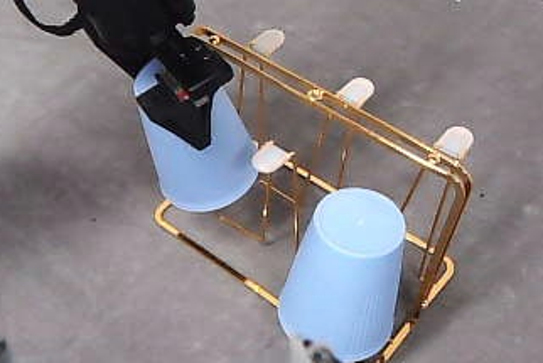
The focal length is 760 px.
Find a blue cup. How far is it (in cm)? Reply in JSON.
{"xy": [339, 294], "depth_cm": 48.4}
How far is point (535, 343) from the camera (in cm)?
57.8
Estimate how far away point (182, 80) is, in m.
0.450
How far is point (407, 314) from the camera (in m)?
0.595
